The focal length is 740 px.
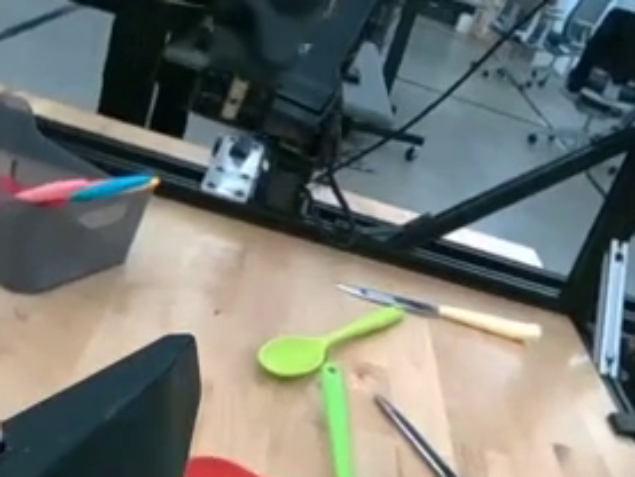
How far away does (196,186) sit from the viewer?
2.588ft

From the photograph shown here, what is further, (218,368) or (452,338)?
(452,338)

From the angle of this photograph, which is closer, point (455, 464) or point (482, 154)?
point (455, 464)

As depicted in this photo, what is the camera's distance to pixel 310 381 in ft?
1.89

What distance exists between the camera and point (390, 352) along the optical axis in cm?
65.0

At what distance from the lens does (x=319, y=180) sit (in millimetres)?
842

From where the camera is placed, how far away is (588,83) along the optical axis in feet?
15.94

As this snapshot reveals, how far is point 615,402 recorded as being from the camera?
0.69m

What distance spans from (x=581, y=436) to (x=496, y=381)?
8.5cm

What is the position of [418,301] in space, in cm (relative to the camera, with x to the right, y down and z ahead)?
(10.2, 6.3, 73.9)

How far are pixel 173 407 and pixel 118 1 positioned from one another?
1.04m

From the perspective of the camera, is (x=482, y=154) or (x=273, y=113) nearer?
(x=273, y=113)

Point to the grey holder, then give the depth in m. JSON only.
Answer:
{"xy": [17, 212], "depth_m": 0.532}

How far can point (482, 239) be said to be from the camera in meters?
0.94

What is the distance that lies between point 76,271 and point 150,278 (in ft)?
0.22

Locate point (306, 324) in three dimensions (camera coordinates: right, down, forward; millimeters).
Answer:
(-9, 74, 646)

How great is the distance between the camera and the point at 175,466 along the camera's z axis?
0.10m

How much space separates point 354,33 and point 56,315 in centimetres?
40.6
